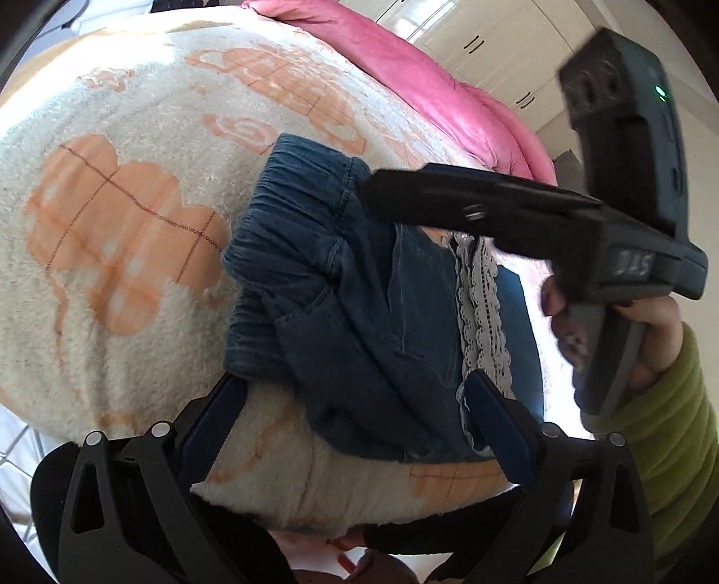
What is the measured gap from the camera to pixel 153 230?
10.5cm

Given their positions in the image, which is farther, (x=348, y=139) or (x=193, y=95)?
(x=348, y=139)

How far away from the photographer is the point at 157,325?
9.3cm

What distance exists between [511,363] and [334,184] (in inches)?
9.22

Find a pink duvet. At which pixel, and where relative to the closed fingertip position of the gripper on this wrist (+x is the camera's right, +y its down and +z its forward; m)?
(427, 76), offset (0.220, -0.716, 0.503)

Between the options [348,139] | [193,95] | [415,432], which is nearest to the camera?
[415,432]

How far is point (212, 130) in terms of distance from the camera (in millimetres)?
155

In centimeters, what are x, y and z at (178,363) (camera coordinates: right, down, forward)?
(-7.3, 2.8, 9.3)

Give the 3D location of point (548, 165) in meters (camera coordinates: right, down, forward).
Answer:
(0.968, -0.658, 1.031)

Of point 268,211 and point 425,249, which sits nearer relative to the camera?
point 268,211

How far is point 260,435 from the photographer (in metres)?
0.103

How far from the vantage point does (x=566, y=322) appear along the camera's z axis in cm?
11.7

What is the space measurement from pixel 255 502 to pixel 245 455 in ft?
0.087

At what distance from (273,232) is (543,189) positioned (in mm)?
82

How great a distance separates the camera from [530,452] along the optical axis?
0.056 metres

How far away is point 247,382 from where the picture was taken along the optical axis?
10.7 cm

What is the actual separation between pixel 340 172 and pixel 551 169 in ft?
4.885

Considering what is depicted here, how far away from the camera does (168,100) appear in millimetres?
139
